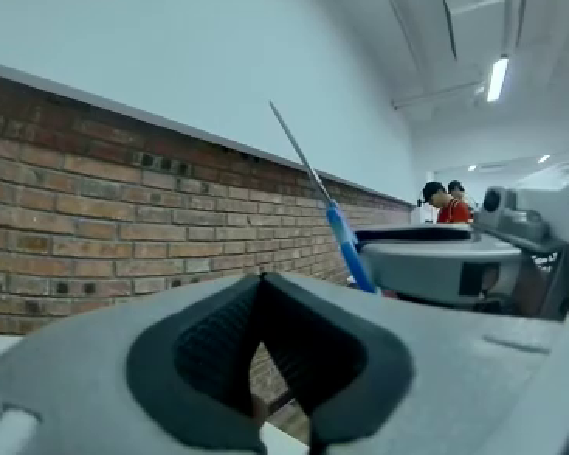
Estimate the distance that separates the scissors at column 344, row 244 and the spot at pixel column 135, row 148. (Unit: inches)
29.2
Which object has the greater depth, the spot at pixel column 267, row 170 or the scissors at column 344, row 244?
spot at pixel column 267, row 170
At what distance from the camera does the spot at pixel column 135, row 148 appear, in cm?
62.9
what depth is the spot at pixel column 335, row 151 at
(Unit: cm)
140.7
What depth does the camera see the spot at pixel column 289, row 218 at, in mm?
1293
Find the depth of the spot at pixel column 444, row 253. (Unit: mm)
126
